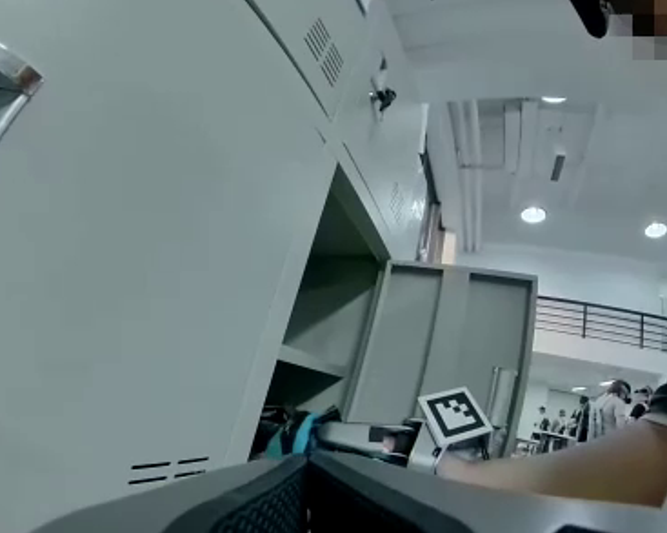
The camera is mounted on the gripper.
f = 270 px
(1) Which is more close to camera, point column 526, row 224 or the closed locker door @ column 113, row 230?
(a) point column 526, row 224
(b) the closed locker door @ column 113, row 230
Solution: (b) the closed locker door @ column 113, row 230
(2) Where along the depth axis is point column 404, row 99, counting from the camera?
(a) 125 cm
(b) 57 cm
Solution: (b) 57 cm
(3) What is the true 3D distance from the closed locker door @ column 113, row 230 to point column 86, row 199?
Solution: 2 cm
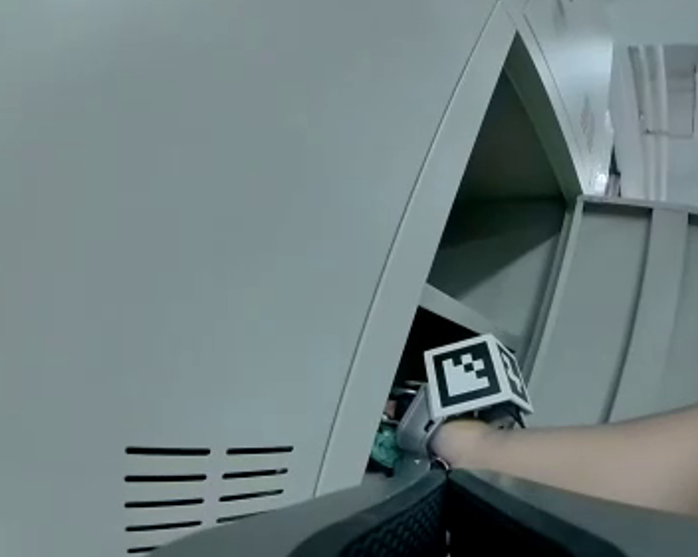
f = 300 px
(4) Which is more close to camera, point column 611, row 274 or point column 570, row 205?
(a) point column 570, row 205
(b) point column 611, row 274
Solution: (b) point column 611, row 274
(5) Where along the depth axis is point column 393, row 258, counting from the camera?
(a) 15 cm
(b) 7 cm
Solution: (a) 15 cm
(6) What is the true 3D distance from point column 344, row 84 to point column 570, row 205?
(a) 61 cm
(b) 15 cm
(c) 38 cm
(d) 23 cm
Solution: (c) 38 cm
